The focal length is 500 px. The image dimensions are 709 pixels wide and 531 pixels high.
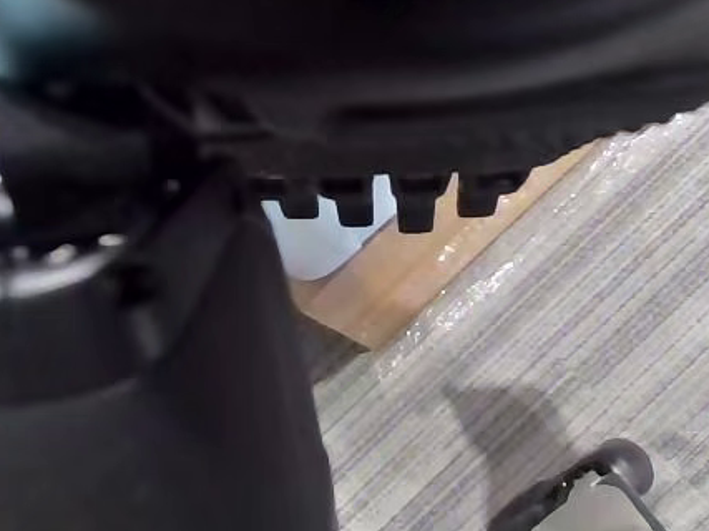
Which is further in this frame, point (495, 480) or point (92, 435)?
point (495, 480)

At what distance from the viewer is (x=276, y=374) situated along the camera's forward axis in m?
0.065

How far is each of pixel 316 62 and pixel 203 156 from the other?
0.017 metres

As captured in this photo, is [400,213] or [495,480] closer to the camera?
[400,213]

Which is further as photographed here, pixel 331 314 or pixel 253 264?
pixel 331 314

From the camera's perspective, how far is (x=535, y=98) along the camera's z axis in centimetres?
6.5

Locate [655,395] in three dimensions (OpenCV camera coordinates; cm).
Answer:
(31.5, 13.7, 54.3)

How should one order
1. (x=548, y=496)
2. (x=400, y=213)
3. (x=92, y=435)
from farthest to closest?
(x=548, y=496) → (x=400, y=213) → (x=92, y=435)

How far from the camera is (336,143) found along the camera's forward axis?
0.218 feet

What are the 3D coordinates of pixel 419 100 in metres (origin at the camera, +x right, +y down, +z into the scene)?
(0.008, -0.020, 0.061)

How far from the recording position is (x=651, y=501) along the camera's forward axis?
52.3 cm

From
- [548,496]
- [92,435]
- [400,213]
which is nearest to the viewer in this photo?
[92,435]

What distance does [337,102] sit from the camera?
0.060 m

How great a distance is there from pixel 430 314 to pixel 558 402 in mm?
172

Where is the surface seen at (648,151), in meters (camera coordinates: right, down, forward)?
(0.351, -0.136, 0.612)

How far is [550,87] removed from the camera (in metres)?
0.063

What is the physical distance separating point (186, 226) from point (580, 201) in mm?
641

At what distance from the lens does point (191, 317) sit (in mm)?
51

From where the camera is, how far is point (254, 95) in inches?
2.23

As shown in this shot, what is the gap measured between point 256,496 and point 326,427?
2.007ft

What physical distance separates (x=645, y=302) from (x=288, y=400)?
60.0cm

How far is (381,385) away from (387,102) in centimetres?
60.1

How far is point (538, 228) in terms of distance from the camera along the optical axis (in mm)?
625
